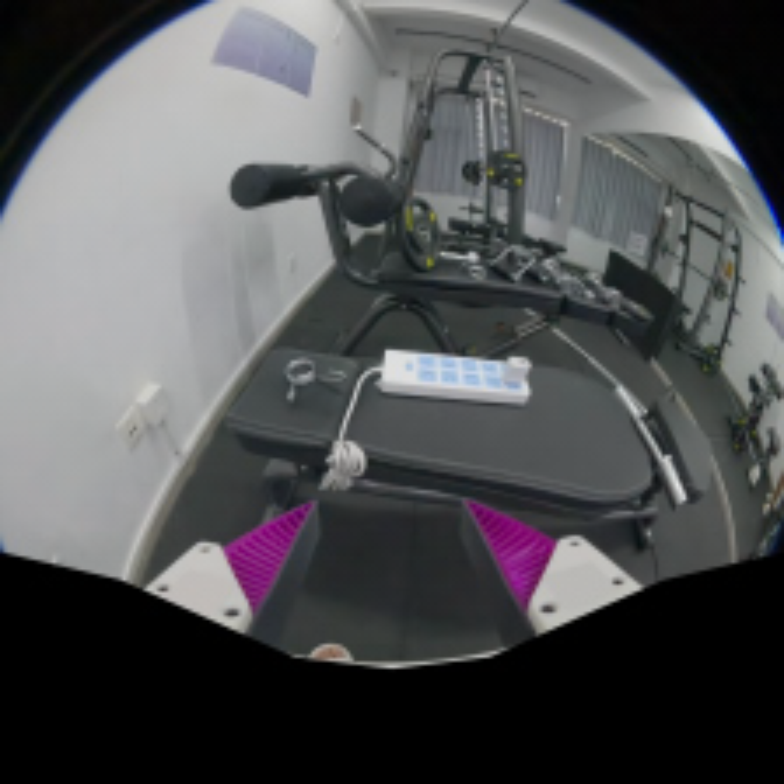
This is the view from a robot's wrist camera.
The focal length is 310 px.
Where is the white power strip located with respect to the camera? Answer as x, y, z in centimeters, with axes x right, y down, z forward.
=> (11.3, -3.6, 59.8)
